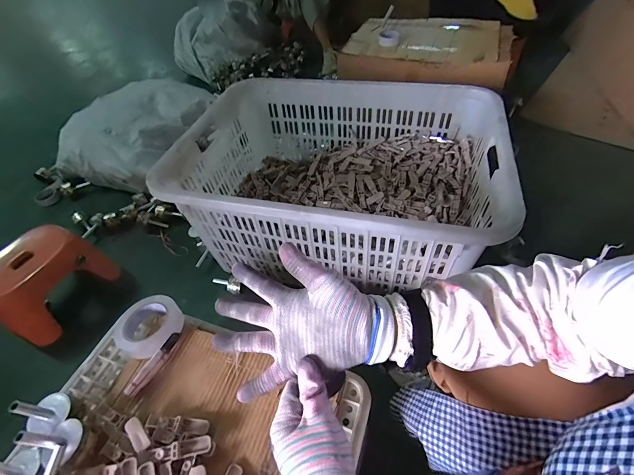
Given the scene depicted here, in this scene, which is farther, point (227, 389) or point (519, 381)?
point (227, 389)

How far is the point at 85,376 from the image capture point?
1.887ft

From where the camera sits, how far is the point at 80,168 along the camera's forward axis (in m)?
1.330

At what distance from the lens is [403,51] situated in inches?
44.03

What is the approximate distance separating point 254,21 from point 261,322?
2.289 metres

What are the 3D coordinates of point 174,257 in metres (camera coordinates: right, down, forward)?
(-0.493, 0.069, 1.093)

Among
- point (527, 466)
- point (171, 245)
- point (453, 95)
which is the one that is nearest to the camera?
point (527, 466)

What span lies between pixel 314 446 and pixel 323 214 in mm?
410

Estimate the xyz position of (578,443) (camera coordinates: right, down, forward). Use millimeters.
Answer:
(195, 154, 236)

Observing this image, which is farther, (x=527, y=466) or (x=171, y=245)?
(x=171, y=245)

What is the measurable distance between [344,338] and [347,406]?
258 mm

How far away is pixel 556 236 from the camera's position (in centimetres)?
136.8

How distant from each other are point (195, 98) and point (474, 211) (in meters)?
1.266

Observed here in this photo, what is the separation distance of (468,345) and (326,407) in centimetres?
15.1

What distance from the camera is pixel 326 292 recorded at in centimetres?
31.2

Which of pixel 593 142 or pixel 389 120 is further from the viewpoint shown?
pixel 593 142

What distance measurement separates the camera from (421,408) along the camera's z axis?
493mm

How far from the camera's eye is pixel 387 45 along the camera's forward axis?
45.40 inches

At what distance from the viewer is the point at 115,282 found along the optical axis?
40.85 inches

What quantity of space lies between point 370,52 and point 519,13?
2.149 ft

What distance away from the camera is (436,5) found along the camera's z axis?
4.088ft

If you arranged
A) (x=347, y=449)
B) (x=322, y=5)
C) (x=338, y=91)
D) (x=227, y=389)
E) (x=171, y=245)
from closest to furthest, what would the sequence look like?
(x=347, y=449) → (x=227, y=389) → (x=338, y=91) → (x=171, y=245) → (x=322, y=5)

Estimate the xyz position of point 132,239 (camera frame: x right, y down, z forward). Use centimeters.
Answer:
(-68.1, 0.9, 116.6)
